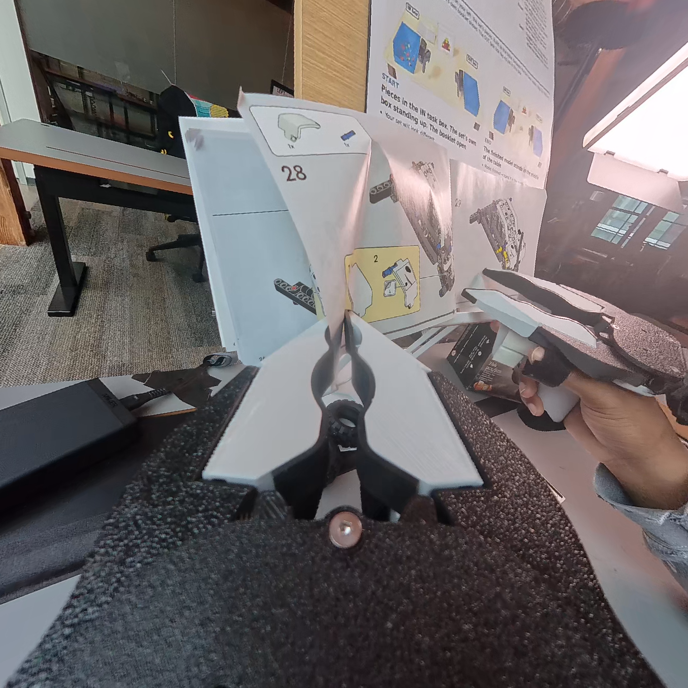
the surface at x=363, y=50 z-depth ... 0.18m
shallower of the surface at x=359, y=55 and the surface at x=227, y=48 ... the surface at x=359, y=55
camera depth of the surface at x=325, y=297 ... 0.12m
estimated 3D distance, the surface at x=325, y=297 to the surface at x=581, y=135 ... 0.76m
